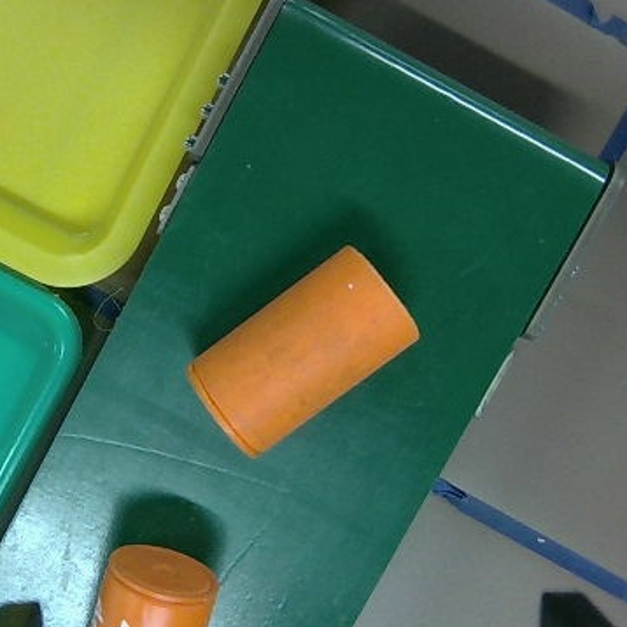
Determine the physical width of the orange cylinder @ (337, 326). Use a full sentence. From the image, the width of the orange cylinder @ (337, 326) is estimated at 46 mm.
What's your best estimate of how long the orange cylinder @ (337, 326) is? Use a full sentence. Physically, the orange cylinder @ (337, 326) is about 83 mm in length.
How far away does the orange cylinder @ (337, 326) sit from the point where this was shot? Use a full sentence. The orange cylinder @ (337, 326) appears at a camera distance of 308 mm.
